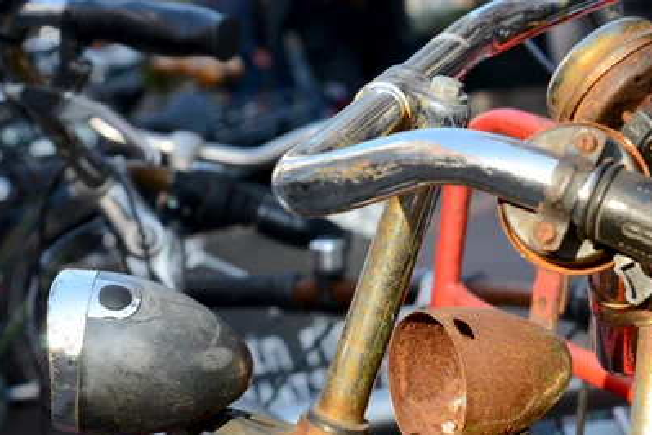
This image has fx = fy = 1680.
Prompt: What is the depth value of the black handlebar grip at pixel x=244, y=210, in inches? Format: JSON
Response: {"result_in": 51.4}

Prompt: If I'm looking through this camera, how far away is the black bicycle lamp at pixel x=138, y=357, in inches? Format: JSON
Response: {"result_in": 29.0}

Prompt: From where this photo was taken, how far away is point x=610, y=164, in inches? Format: JSON
Response: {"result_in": 23.8}

Prompt: How far do you reckon the black bicycle lamp at pixel x=138, y=357 is from the black handlebar grip at pixel x=244, y=210, in inches? Format: JSON
Response: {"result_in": 22.9}

